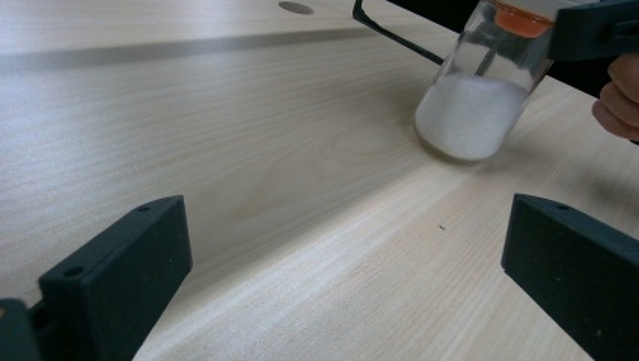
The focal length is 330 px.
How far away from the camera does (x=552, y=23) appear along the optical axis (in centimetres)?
15.9

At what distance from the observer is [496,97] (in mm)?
182

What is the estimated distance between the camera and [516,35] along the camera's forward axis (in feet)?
0.547

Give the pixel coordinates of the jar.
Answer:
(472, 113)

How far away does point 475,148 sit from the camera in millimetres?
201

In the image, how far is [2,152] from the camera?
13.1 centimetres
